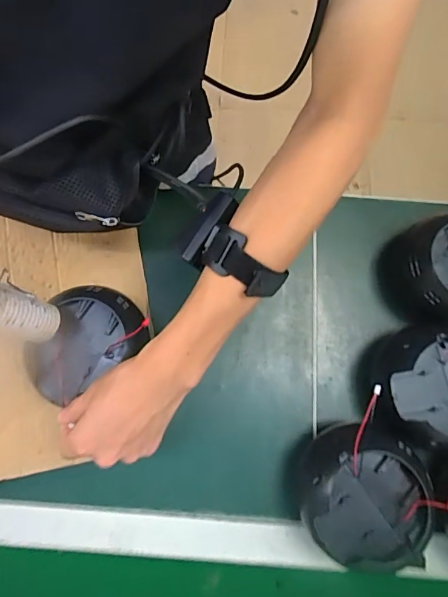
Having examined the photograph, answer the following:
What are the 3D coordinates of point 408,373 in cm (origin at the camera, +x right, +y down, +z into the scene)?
(18.9, 7.5, 46.9)

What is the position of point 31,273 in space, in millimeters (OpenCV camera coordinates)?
(-245, -33, 546)

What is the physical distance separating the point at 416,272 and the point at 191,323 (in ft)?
0.953

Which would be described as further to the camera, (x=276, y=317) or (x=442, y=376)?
(x=276, y=317)

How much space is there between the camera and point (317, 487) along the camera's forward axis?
455 millimetres

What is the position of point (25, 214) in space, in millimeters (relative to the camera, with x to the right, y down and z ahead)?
(-210, -90, 445)

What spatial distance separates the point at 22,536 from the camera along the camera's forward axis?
509 mm

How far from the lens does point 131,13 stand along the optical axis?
0.717 ft

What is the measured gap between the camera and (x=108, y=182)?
0.395 metres

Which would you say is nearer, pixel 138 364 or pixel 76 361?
pixel 138 364

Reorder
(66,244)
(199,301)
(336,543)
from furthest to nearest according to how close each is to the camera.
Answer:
(66,244) → (336,543) → (199,301)

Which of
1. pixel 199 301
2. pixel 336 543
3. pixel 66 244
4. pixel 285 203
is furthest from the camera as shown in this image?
pixel 66 244

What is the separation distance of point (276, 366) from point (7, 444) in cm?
32.2

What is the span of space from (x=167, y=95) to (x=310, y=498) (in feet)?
1.322

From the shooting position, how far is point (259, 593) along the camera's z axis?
0.521 meters

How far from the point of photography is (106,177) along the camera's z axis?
39.6 centimetres

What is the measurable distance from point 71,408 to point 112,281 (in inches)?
7.43

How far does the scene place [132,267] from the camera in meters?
0.555

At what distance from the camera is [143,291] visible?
0.551m

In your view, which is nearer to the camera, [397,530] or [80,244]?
[397,530]

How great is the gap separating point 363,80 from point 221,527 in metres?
0.471

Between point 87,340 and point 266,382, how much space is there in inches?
8.57

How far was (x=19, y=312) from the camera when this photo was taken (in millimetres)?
386
